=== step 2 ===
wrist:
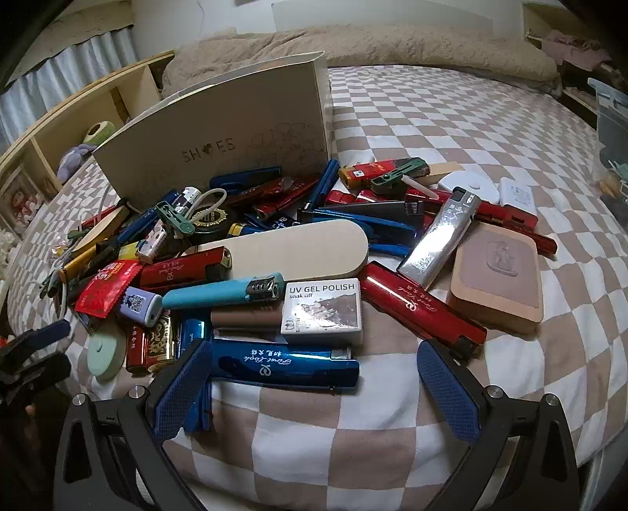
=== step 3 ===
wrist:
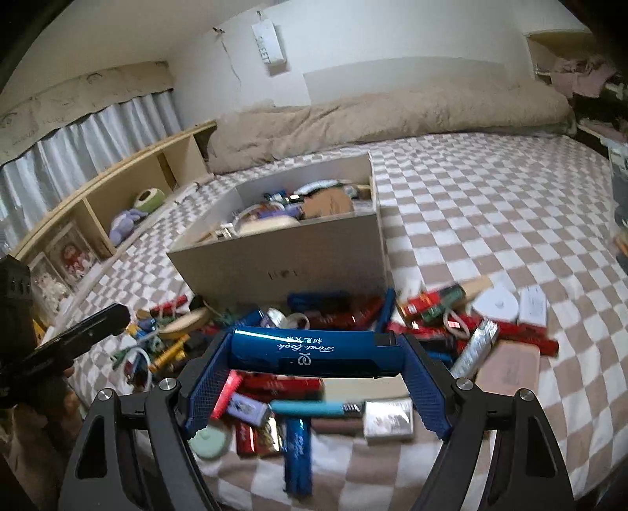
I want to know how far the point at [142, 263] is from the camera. approximately 565 mm
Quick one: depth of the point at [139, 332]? approximately 325 mm
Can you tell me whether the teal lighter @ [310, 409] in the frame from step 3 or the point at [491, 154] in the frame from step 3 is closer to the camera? the teal lighter @ [310, 409] in the frame from step 3
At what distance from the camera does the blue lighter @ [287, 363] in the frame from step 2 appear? approximately 109 mm
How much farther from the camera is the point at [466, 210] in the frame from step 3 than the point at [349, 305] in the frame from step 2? 265 mm
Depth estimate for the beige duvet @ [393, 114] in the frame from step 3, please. approximately 823 mm
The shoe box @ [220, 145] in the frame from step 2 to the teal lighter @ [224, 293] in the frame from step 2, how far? approximately 163 mm
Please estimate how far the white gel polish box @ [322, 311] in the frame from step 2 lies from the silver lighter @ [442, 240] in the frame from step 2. approximately 84 mm
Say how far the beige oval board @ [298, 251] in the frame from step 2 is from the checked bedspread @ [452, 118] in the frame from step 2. approximately 378 mm
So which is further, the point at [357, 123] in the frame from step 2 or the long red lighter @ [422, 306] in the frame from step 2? the point at [357, 123] in the frame from step 2
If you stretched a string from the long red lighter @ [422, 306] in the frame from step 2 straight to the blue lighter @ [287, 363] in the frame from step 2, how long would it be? approximately 74 mm
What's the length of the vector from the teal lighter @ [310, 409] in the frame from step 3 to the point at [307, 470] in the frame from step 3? approximately 56 mm
